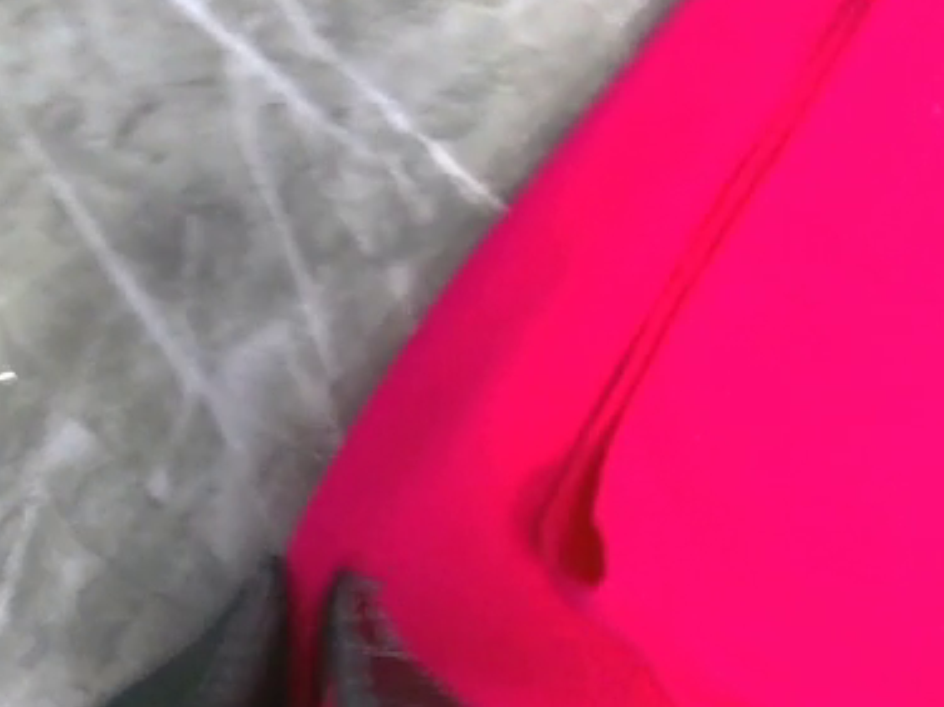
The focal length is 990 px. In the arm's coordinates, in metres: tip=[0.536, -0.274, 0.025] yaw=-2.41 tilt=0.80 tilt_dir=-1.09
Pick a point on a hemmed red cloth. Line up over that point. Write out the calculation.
Hemmed red cloth: at (746, 476)
Where the gripper would land: (303, 587)
Offset right in the picture: about 0.073 m
Offset up in the picture: about 0.016 m
Picture right, in the arm's axes = (cos(yaw), sin(yaw)) = (cos(-2.41), sin(-2.41)) = (-0.744, -0.668)
Picture up, in the arm's axes = (-sin(yaw), cos(yaw)) = (0.668, -0.744)
Move = offset right * picture right + offset up * picture up = 0.073 * (-0.744, -0.668) + 0.016 * (0.668, -0.744) = (-0.044, -0.061) m
Goal = tip + move = (0.536, -0.274) + (-0.044, -0.061) = (0.492, -0.335) m
Length of the move = sqrt((-0.044)^2 + (-0.061)^2) = 0.075 m
Lined up before moving (within 0.02 m)? 0.075 >= 0.02, so no
